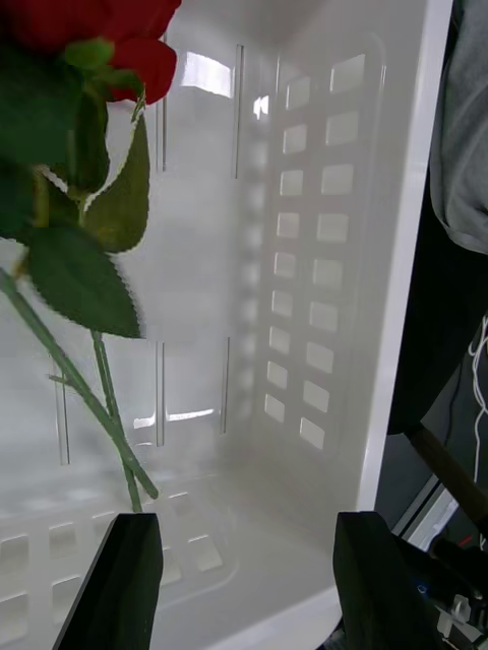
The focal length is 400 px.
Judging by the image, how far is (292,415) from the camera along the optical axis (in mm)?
265

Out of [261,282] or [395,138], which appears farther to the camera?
[261,282]

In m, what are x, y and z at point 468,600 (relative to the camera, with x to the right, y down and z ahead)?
(0.312, 0.374, 0.537)

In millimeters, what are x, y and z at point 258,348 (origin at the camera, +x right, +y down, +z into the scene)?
(14, 16, 287)

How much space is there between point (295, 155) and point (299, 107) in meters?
0.027

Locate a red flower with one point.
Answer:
(96,42)

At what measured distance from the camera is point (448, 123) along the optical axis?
1.811 ft

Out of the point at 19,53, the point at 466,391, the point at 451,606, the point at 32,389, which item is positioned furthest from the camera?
the point at 466,391

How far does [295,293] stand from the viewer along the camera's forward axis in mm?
251

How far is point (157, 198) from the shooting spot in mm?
232

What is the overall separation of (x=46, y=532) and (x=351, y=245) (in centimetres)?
24.6

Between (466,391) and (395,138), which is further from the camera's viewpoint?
(466,391)

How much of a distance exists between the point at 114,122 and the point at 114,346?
0.125 meters

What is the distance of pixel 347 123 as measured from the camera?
204mm

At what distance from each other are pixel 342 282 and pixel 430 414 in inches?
69.01

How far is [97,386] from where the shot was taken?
9.48 inches

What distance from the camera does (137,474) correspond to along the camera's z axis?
0.864ft

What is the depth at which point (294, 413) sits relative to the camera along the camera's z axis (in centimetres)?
26.4
